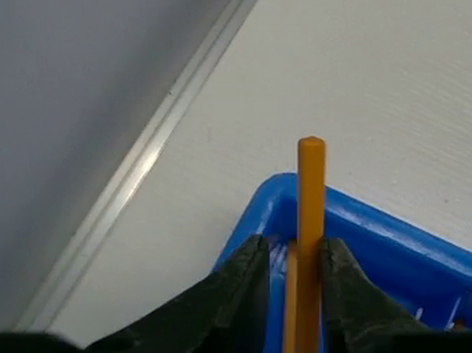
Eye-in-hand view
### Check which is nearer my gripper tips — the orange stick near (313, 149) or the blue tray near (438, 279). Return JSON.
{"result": "orange stick"}

